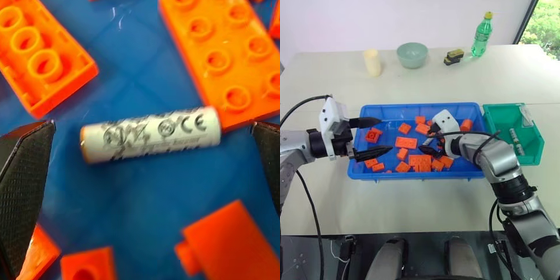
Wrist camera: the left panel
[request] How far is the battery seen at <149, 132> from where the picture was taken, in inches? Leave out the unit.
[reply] 3.8
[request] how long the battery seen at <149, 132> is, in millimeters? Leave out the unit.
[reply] 48
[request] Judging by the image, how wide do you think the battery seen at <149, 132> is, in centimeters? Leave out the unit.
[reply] 1.4
